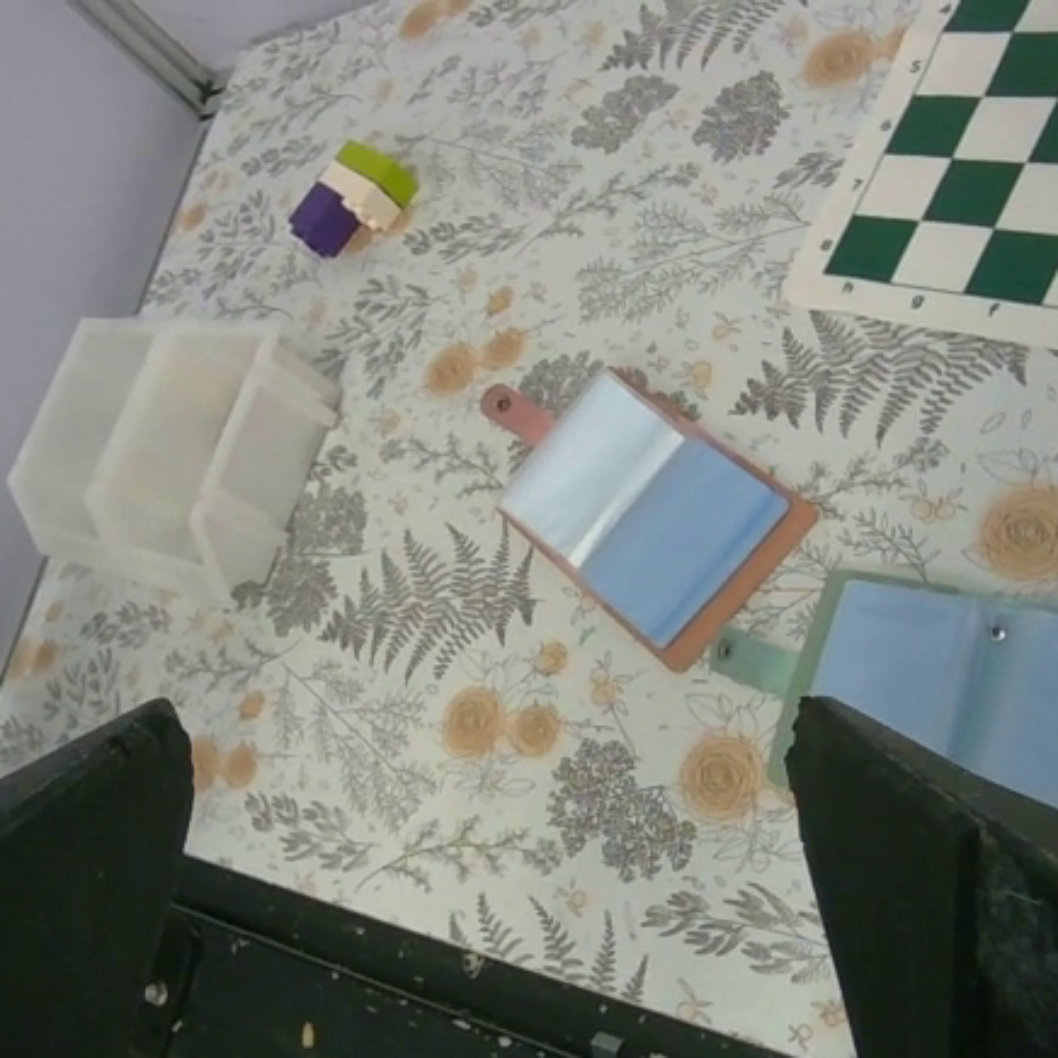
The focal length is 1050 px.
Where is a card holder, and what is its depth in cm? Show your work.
Location: (661, 520)
Edges: (558, 565), (685, 418)
Apparent size = √((685 − 558)² + (565 − 418)²) = 194 px
True size ≈ 10.2 cm
Depth = focal length × true size / apparent size = 1050 × 10.2 / 194 = 55.2 cm
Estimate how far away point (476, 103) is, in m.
0.757
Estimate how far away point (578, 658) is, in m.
0.548
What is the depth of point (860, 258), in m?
0.537
